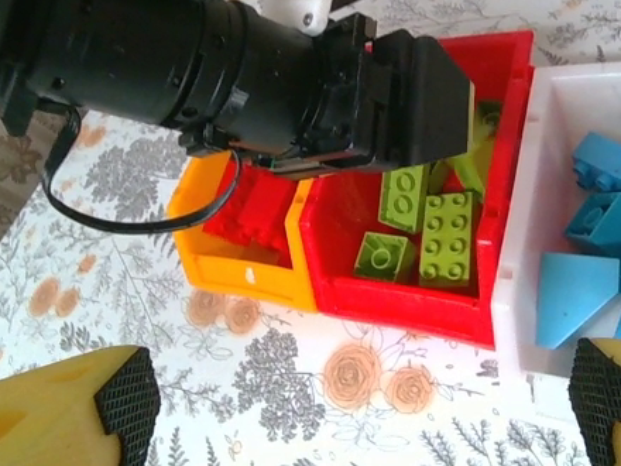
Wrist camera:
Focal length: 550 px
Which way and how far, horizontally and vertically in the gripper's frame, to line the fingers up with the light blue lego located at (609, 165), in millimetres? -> right by 142 / down by 63
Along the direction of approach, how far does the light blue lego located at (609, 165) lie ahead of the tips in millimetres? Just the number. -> 207
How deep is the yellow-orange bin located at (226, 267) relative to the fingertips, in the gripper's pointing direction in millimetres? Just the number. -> 255
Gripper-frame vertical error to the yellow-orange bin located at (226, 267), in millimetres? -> down by 166
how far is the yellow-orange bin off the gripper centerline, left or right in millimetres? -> left by 92
